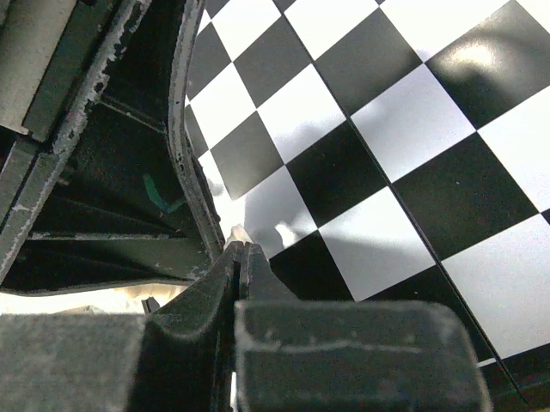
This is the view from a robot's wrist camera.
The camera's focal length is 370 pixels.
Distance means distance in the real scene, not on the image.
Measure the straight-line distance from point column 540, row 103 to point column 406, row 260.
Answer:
approx. 6.3 centimetres
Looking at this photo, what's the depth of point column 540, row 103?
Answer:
approx. 11.5 centimetres
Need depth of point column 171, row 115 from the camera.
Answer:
approx. 8.3 centimetres
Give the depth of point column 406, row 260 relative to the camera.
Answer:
approx. 13.1 centimetres
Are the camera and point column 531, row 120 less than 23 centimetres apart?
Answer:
yes
